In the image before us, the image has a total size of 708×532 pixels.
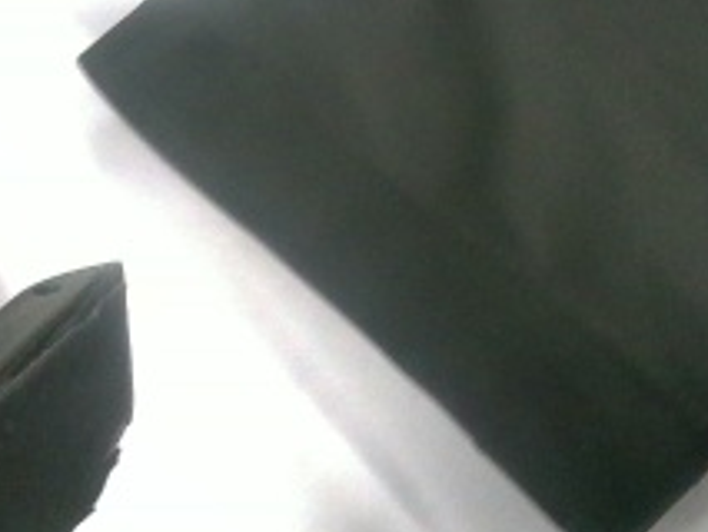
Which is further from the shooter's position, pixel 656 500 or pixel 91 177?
pixel 91 177

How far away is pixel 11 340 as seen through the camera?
0.07m

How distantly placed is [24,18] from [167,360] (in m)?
0.13

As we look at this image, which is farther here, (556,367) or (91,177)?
(91,177)

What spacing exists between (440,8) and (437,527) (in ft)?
0.42

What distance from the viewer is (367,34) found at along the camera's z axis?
0.608 feet

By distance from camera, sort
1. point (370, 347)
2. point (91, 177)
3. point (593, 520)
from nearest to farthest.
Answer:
point (593, 520), point (370, 347), point (91, 177)

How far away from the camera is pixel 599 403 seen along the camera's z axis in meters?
0.14

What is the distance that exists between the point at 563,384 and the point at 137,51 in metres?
0.14

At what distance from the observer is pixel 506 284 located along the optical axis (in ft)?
0.51

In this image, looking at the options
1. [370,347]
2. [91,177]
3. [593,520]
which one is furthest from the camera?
[91,177]

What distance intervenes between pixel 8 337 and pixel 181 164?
116 mm

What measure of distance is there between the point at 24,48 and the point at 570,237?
6.51 inches

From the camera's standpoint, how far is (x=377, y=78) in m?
0.18

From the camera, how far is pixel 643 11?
195mm

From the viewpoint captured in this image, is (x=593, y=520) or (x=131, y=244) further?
(x=131, y=244)

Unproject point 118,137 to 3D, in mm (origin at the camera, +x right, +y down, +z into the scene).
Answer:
(-63, -34, 193)

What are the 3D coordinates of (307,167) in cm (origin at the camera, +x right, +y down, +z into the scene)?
(-1.1, -2.3, 17.2)

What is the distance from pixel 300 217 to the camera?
0.17 metres

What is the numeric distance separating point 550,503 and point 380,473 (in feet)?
0.11

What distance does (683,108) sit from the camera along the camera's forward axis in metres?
0.18

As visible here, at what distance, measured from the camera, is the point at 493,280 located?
156mm

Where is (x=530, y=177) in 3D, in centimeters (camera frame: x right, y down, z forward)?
(4.1, -2.1, 17.0)
